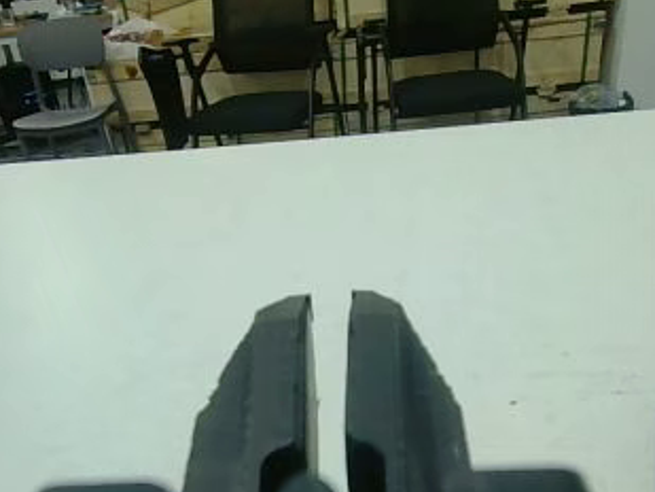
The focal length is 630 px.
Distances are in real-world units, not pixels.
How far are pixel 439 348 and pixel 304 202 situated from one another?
0.675 ft

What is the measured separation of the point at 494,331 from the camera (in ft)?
0.88

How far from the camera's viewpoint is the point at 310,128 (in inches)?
89.54

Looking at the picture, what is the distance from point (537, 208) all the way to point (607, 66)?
237.1 centimetres

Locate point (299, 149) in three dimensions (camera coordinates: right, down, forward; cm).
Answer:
(-2.4, -8.4, 57.1)

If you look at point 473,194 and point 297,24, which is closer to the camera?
point 473,194

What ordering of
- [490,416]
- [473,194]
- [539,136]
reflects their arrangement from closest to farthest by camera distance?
[490,416], [473,194], [539,136]

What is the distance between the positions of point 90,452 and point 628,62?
8.391 feet

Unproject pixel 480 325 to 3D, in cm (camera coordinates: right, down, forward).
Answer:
(6.7, 3.5, 27.3)

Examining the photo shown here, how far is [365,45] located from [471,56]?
0.40 meters

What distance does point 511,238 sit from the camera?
351 millimetres

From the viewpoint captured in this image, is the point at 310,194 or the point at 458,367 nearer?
the point at 458,367

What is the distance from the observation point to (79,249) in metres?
0.41

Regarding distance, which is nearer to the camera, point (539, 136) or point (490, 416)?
point (490, 416)

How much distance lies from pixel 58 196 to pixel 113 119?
2.23m

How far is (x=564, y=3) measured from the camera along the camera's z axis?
2436mm

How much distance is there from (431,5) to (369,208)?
2.12 m

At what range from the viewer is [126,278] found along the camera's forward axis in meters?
0.36

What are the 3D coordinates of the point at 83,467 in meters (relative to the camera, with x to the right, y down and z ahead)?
(-0.086, 0.078, 0.213)

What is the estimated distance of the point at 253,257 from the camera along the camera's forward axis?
1.201ft

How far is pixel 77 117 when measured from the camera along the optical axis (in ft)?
7.86

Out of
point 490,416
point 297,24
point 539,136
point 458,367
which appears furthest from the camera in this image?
point 297,24

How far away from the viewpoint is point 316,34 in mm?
2396
